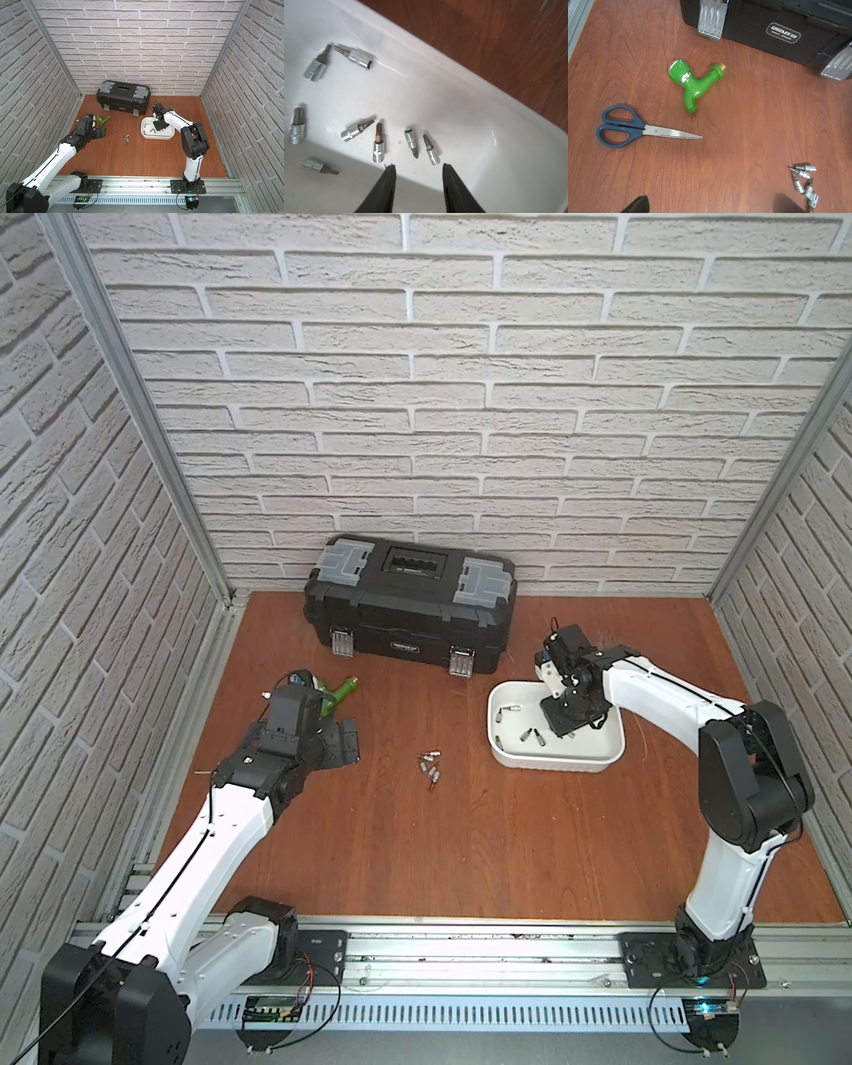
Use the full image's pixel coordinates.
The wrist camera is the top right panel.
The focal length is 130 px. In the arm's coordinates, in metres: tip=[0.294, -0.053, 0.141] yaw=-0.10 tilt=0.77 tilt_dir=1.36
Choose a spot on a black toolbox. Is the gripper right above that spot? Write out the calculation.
Black toolbox: pixel (782, 31)
Where the gripper would land: (704, 181)
Offset right in the picture ≈ 0.133 m
Offset up in the picture ≈ 0.236 m
Picture right, in the arm's axes = (cos(yaw), sin(yaw)) = (cos(-0.10), sin(-0.10)) = (0.995, -0.100)
Picture up, in the arm's axes = (-sin(yaw), cos(yaw)) = (0.100, 0.995)
Move = offset right × picture right + offset up × picture up = 0.133 × (0.995, -0.100) + 0.236 × (0.100, 0.995) = (0.156, 0.222) m
Target = tip + move = (0.294, -0.053) + (0.156, 0.222) = (0.450, 0.169) m
Length of the move = √(0.156² + 0.222²) = 0.271 m
Lined up (within 0.02 m)? 0.271 ≥ 0.02, so no
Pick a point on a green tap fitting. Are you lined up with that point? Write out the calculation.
Green tap fitting: pixel (695, 87)
Where the gripper would land: (704, 181)
Offset right in the picture ≈ -0.018 m
Offset up in the picture ≈ 0.144 m
Picture right, in the arm's axes = (cos(yaw), sin(yaw)) = (cos(-0.10), sin(-0.10)) = (0.995, -0.100)
Picture up, in the arm's axes = (-sin(yaw), cos(yaw)) = (0.100, 0.995)
Move = offset right × picture right + offset up × picture up = -0.018 × (0.995, -0.100) + 0.144 × (0.100, 0.995) = (-0.004, 0.145) m
Target = tip + move = (0.294, -0.053) + (-0.004, 0.145) = (0.290, 0.092) m
Length of the move = √((-0.004)² + 0.145²) = 0.145 m
Lined up (within 0.02 m)? 0.145 ≥ 0.02, so no
